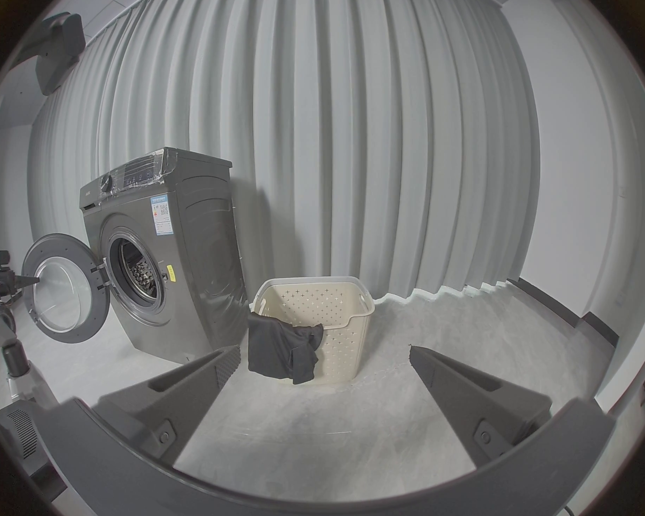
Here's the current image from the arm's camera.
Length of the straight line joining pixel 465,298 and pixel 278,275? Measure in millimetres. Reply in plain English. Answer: About 1332 millimetres.
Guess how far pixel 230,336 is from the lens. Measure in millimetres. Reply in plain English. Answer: It's 719 millimetres away.
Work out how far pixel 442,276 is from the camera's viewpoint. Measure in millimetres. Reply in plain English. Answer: About 1122 millimetres.
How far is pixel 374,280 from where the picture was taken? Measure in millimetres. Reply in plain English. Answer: Pixel 374,280 sits about 1115 millimetres away.
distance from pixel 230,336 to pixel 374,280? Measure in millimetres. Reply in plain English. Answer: Best guess: 858 millimetres.
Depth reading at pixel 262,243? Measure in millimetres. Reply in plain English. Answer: Estimated at 1044 millimetres.
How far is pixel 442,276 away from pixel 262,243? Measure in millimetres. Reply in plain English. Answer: Around 1199 millimetres.
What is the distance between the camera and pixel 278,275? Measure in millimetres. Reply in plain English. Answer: Roughly 1061 millimetres.
